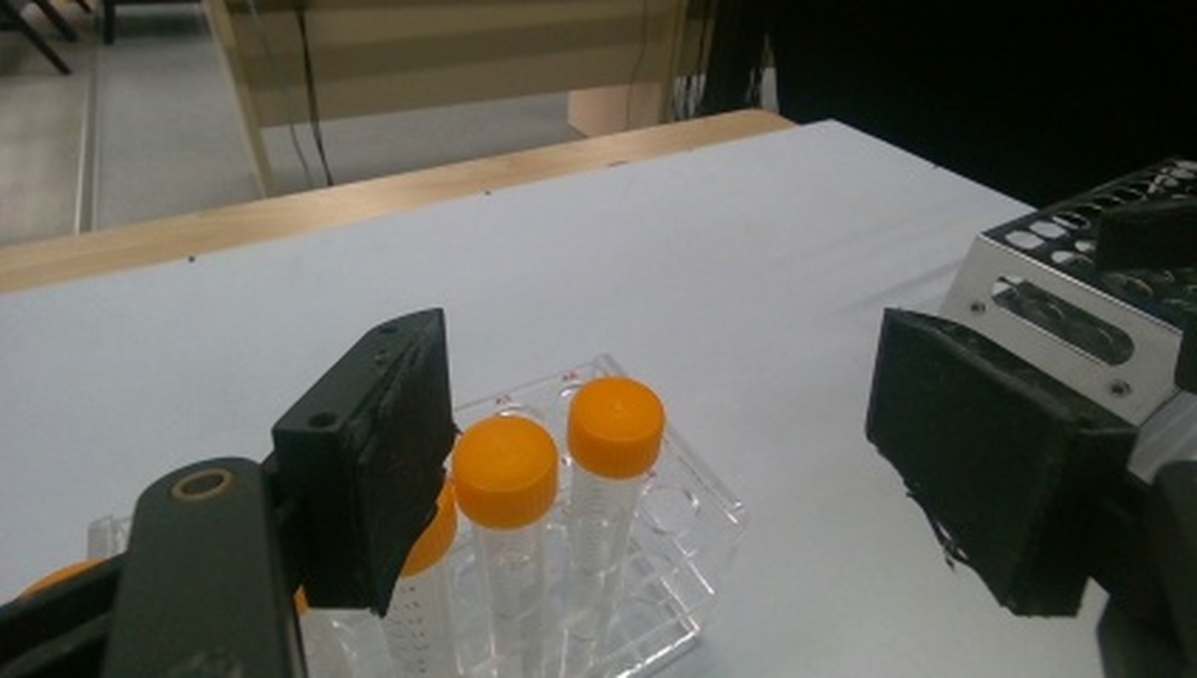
breadth of the orange cap at [616, 411] ... 2.0 centimeters
camera range to the orange cap at [616, 411] ... 13.1 centimeters
